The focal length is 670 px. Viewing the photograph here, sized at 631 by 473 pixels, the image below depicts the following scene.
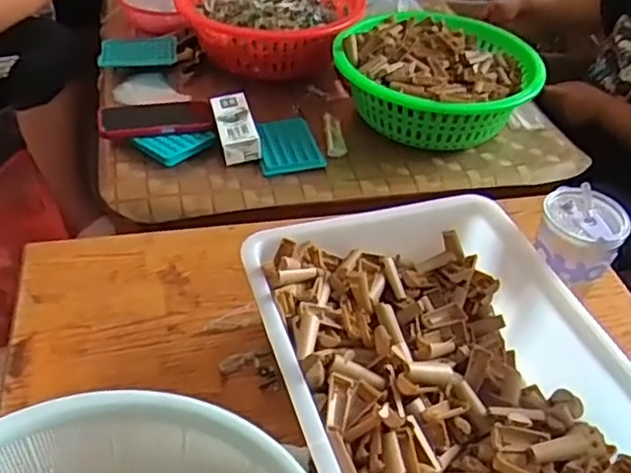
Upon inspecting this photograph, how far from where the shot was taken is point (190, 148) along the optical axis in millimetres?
981

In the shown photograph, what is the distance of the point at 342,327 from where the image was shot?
629 millimetres

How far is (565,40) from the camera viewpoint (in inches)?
63.24

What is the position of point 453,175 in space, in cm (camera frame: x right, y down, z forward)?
(20.4, -9.0, 98.7)

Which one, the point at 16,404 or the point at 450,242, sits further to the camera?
the point at 450,242

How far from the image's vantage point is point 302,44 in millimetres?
1094

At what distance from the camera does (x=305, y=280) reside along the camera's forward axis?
0.65 m

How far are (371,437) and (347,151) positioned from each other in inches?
22.33

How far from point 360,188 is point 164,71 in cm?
44.0

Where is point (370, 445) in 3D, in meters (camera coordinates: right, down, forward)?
(0.043, 0.164, 0.527)

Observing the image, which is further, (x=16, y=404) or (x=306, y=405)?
(x=16, y=404)

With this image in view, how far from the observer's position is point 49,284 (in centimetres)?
75.4

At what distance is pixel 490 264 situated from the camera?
0.72 meters

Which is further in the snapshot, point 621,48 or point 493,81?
point 621,48

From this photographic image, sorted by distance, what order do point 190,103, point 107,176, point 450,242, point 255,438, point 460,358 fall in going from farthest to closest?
1. point 190,103
2. point 107,176
3. point 450,242
4. point 460,358
5. point 255,438

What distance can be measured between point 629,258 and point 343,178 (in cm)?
71.9

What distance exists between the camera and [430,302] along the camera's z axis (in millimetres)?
683

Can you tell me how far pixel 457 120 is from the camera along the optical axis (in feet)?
3.11

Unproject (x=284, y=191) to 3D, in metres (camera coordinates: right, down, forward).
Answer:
(-0.043, -0.064, 0.945)

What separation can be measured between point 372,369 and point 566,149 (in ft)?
2.08

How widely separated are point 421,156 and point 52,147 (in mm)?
773

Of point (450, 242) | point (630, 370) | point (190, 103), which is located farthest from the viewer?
point (190, 103)

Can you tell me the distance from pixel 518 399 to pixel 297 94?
0.69 metres
